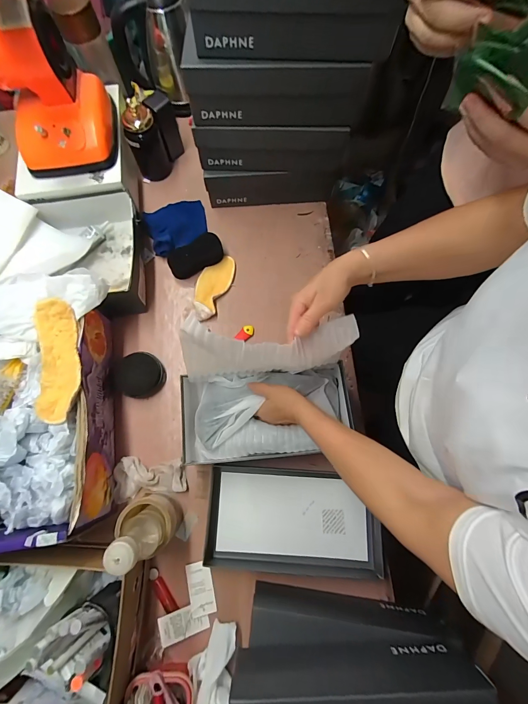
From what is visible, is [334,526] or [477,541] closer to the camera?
[477,541]

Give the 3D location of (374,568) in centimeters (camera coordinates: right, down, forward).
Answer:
(18.9, 37.5, 52.3)

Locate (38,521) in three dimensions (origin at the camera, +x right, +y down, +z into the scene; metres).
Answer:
(-0.335, 0.250, 0.431)

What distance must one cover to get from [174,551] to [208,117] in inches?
31.02

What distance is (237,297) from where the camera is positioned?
67.0 cm

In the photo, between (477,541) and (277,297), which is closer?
(477,541)

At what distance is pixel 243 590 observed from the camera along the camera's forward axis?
0.51m

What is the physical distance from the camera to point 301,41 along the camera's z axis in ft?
1.47

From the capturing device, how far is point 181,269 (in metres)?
0.68

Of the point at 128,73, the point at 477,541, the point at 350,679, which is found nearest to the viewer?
the point at 477,541

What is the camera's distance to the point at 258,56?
18.43 inches

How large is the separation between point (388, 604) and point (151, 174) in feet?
3.38

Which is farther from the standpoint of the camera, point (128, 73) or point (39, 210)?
point (128, 73)

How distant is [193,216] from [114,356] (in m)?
0.37

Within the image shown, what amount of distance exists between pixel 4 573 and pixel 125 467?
0.703ft

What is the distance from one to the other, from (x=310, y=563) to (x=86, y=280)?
0.63m

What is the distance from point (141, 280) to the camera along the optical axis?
63.3 cm

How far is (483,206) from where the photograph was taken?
1.220 feet

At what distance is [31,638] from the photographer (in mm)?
421

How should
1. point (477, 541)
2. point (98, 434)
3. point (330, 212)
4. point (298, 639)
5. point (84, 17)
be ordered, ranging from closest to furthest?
point (477, 541) → point (298, 639) → point (98, 434) → point (84, 17) → point (330, 212)

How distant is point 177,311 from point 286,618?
1.911 ft

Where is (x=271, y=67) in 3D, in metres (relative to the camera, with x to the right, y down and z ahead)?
(0.010, -0.448, 0.479)

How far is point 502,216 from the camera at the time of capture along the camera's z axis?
0.36 metres
